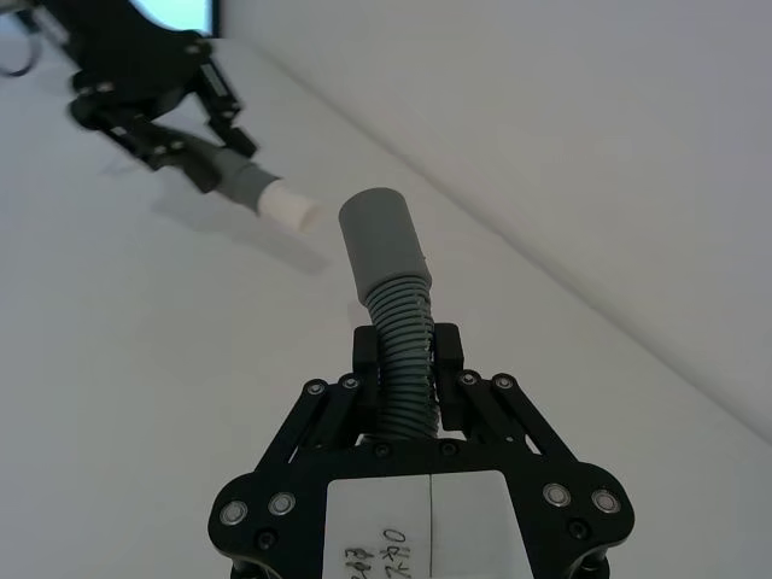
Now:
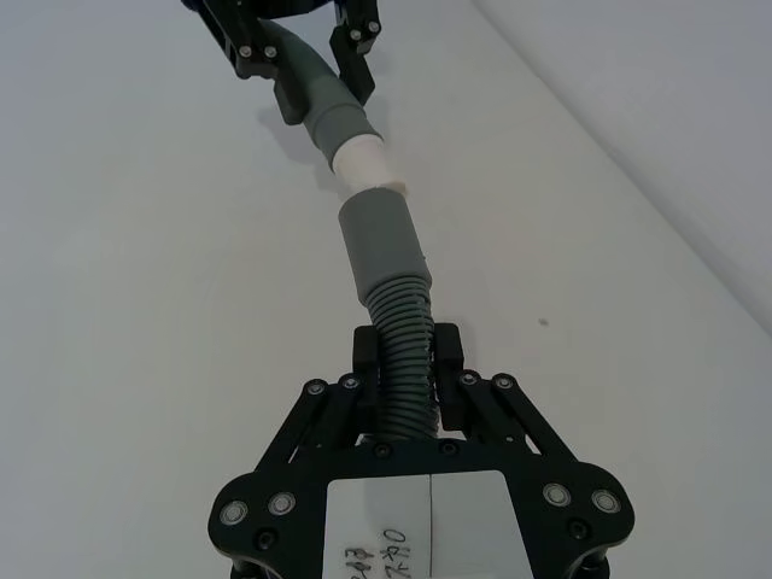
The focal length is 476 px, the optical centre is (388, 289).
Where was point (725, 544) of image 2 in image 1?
hidden
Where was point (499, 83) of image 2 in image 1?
[315, 174]
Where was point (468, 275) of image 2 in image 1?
[322, 355]
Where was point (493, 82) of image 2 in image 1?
[310, 174]
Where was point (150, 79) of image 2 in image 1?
out of view
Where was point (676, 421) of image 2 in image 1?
hidden
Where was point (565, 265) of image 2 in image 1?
hidden
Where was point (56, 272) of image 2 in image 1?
out of view
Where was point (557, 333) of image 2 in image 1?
hidden
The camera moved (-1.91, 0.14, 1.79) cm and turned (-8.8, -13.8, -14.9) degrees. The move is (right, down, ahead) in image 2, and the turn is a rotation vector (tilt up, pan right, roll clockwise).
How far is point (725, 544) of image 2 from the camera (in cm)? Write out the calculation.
Same point in image 1: hidden, so can't triangulate
Depth ≈ 20.3 cm
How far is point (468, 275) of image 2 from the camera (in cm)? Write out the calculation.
Same point in image 1: (322, 355)
Lens distortion: small
Without the rotation = (322, 355) rotated by (8.8, 13.8, 14.9) degrees = (431, 278)
Shift in x = 431 - 468 = -37 px
Pixels from centre = 431 - 388 = 43 px
Depth = (focal length * move right - pixels from centre * move ahead) / shift = (476 * (-1.91) - 43 * 1.79) / (-37) = (-909.16 - 76.97) / (-37) = -986.13 / (-37) = 26.7 cm
